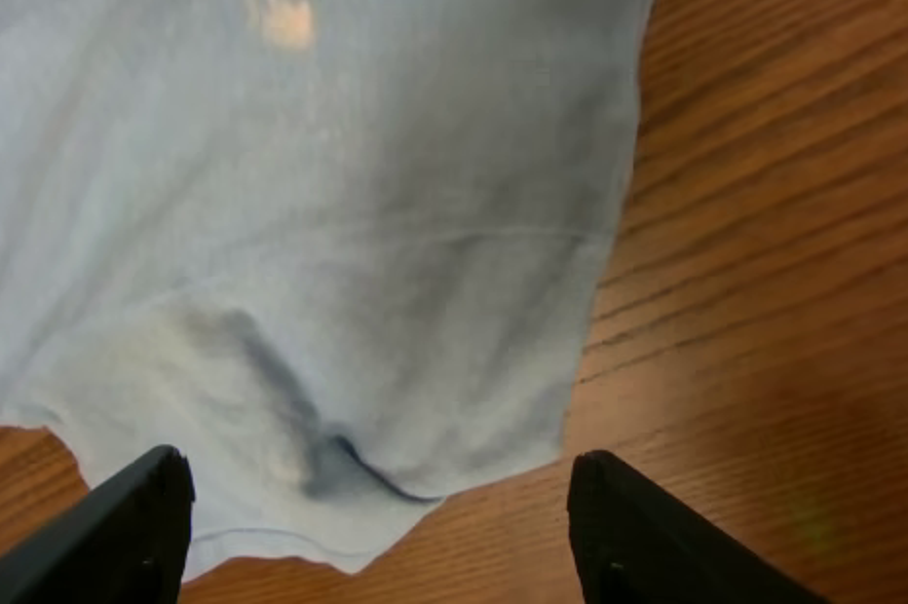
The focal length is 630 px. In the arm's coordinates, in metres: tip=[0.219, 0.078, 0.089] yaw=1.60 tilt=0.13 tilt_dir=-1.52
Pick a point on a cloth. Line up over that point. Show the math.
Cloth: at (195, 149)
Where the gripper would land: (424, 231)
Error right in the picture ≈ -0.067 m
Error up in the picture ≈ 0.021 m
Picture right, in the arm's axes = (cos(yaw), sin(yaw)) = (cos(1.60), sin(1.60)) = (-0.029, 1.000)
Picture up, in the arm's axes = (-sin(yaw), cos(yaw)) = (-1.000, -0.029)
Move = error right × picture right + error up × picture up = -0.067 × (-0.029, 1.000) + 0.021 × (-1.000, -0.029) = (-0.019, -0.068) m
New position = tip + move = (0.219, 0.078) + (-0.019, -0.068) = (0.200, 0.010) m
Length of the move = √((-0.019)² + (-0.068)²) = 0.071 m
Lined up already (within 0.02 m)? 0.071 ≥ 0.02, so no
